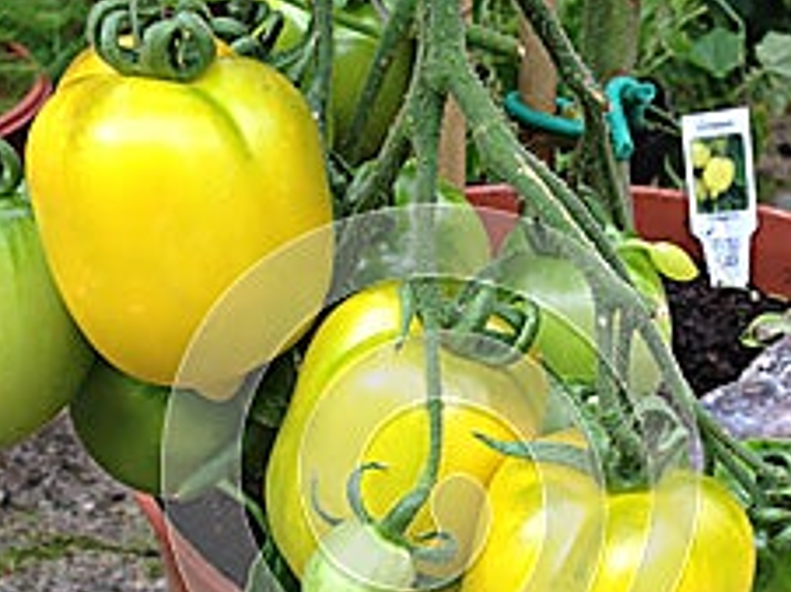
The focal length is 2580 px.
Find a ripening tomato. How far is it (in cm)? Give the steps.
Position in the image: (183, 215)
Edges: (92, 54), (250, 369)
Apparent size = sqrt((250 - 92)^2 + (369 - 54)^2) = 352 px
True size: about 8.6 cm
Distance = focal length * true size / apparent size = 2580 * 8.6 / 352 = 63.0 cm
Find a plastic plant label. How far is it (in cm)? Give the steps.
Position in the image: (722, 190)
Edges: (715, 110), (729, 285)
Apparent size = sqrt((729 - 715)^2 + (285 - 110)^2) = 176 px
True size: about 6.6 cm
Distance = focal length * true size / apparent size = 2580 * 6.6 / 176 = 96.8 cm
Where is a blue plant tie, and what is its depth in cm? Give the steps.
Position in the image: (617, 113)
Edges: (512, 117), (645, 113)
Apparent size = sqrt((645 - 512)^2 + (117 - 113)^2) = 133 px
True size: about 5.0 cm
Distance = focal length * true size / apparent size = 2580 * 5.0 / 133 = 97.0 cm
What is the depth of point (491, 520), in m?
0.62
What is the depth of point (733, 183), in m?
0.96
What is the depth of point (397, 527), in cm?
60.5
